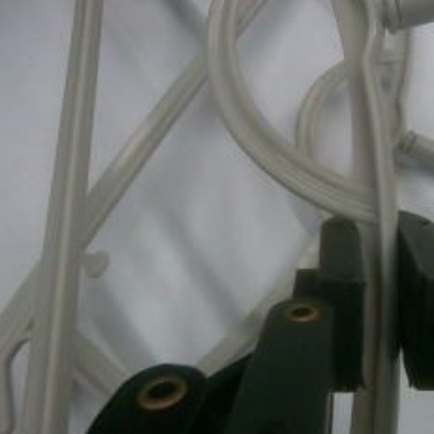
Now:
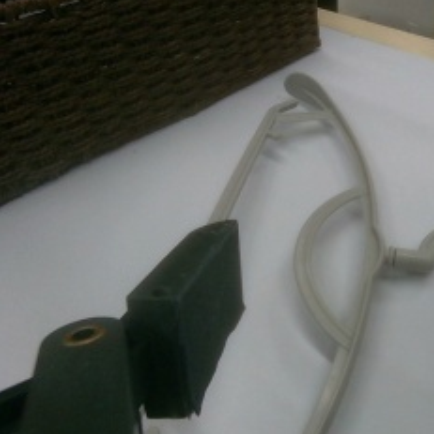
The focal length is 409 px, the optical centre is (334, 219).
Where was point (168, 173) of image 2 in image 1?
out of view
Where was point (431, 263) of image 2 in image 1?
out of view
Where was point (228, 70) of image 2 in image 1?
out of view
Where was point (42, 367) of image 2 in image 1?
on the gripper
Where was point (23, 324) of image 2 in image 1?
out of view
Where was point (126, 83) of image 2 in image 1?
out of view
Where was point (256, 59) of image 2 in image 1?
out of view
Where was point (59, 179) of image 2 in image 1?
out of view
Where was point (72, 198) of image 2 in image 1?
out of view
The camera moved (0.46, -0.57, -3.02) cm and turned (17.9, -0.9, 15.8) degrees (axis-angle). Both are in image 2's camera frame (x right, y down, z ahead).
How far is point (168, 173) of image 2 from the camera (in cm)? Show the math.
In image 1: out of view, so can't triangulate
Depth by eye ~ 32.2 cm
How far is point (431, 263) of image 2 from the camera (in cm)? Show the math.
In image 1: out of view, so can't triangulate
Depth by eye ~ 23.5 cm
